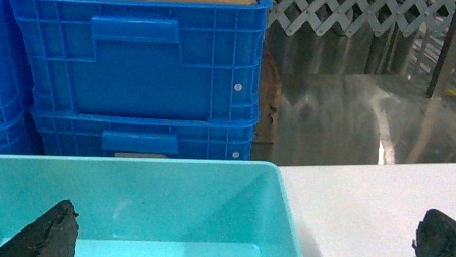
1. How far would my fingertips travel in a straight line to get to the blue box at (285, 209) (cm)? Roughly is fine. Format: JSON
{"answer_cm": 24}
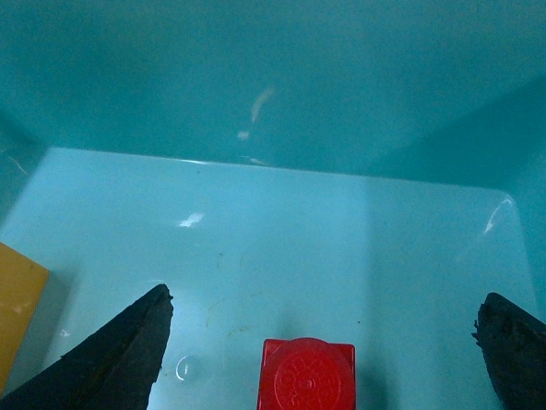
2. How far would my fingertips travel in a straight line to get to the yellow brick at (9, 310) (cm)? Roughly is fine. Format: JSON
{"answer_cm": 14}
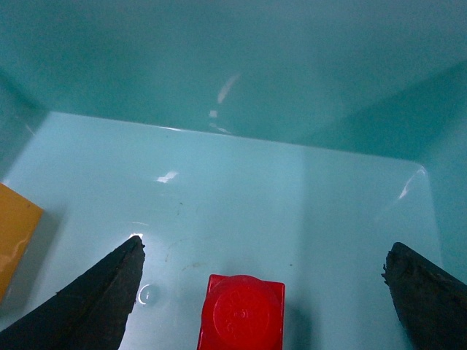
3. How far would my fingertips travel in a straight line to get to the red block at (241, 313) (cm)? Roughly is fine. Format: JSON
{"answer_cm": 2}
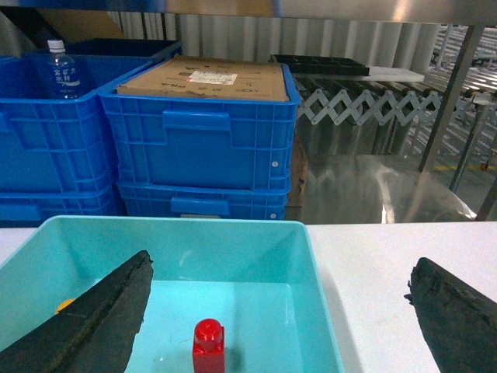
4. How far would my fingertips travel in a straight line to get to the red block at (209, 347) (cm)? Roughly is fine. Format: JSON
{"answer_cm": 23}
